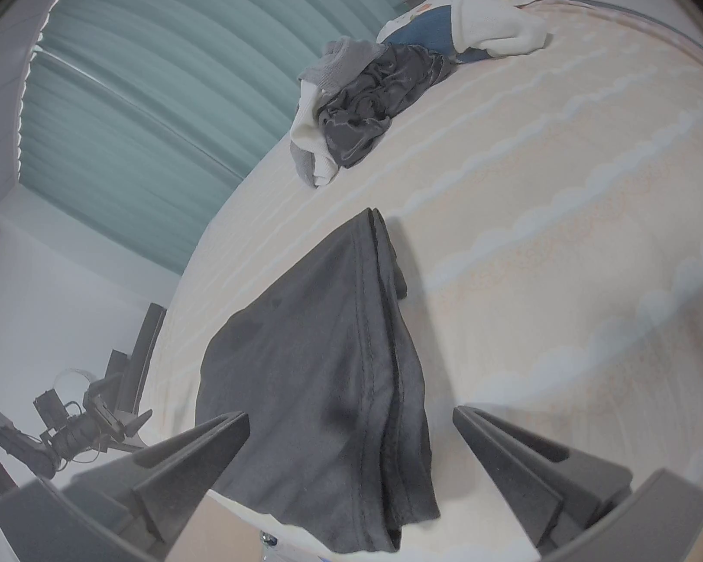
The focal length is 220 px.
Input: From the camera's viewpoint, is the spot at (369, 151) closer in than the spot at (413, 424)?
A: Yes
B: No
Output: B: No
Input: From the camera's viewpoint, is the spot at (221, 190) closer in than the spot at (383, 227)?
A: Yes
B: No
Output: B: No
Input: From the camera's viewpoint, is the spot at (279, 129) closer in than the spot at (534, 330)?
A: Yes
B: No
Output: B: No
